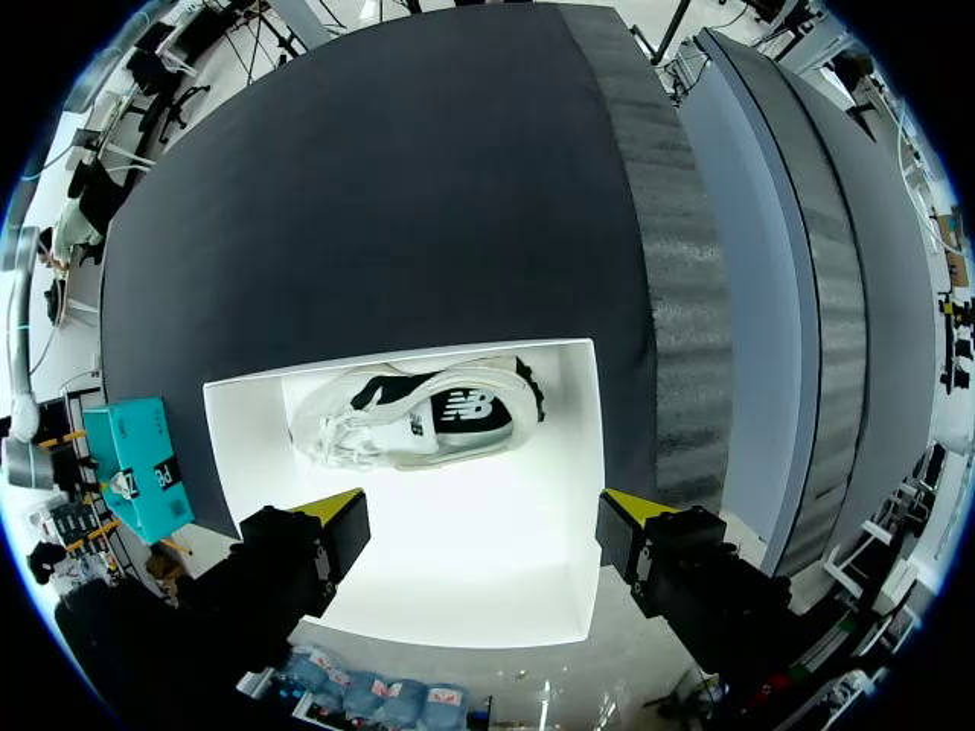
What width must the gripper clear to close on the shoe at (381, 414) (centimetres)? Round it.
Best guess: 9 cm.
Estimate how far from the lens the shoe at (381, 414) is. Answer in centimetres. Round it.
29 cm.
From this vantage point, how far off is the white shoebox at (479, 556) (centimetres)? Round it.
Close to 38 cm.
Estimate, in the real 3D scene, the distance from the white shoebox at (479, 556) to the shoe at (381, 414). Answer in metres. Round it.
Around 0.24 m, point to point.
